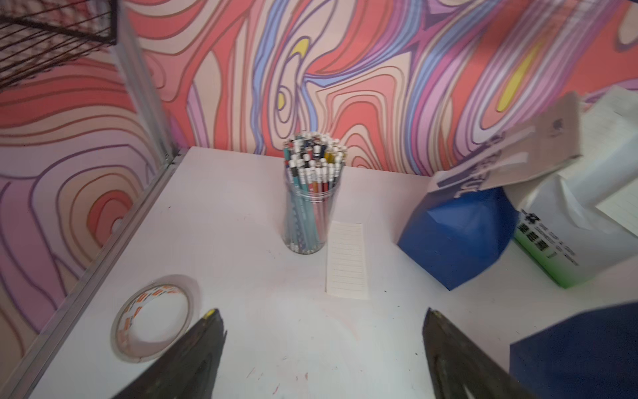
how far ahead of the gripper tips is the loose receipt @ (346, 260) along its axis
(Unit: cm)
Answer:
24.6
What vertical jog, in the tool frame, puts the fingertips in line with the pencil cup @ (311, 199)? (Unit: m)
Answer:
down 0.050
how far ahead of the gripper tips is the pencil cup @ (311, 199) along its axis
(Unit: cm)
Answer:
20.0
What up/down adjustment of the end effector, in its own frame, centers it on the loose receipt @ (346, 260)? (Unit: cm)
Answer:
down 18.9
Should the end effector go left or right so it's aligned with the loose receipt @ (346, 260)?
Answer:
right
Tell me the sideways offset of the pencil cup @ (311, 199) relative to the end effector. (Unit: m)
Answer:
left 0.012
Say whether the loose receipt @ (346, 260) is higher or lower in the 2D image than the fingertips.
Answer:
higher
